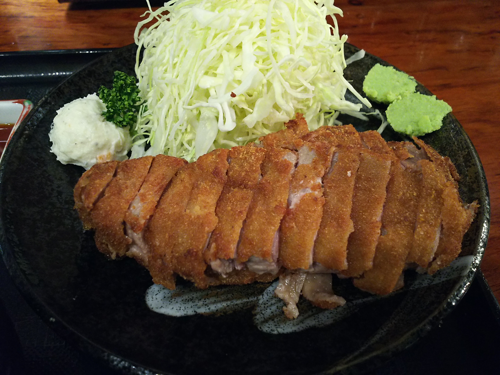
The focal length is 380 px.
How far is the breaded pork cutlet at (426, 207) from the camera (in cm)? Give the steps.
Edge pixels: (433, 163), (421, 266)
Actual span ≈ 5.4 cm
Span in the image = √((433 − 421)² + (266 − 163)²) = 104 px
Depth = focal length × actual span / span in the image = 380 × 5.4 / 104 = 19.7 cm
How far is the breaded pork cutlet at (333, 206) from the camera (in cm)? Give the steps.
Edge pixels: (332, 126), (342, 271)
Actual span ≈ 7.9 cm
Span in the image = √((342 − 332)² + (271 − 126)²) = 145 px
Depth = focal length × actual span / span in the image = 380 × 7.9 / 145 = 20.7 cm
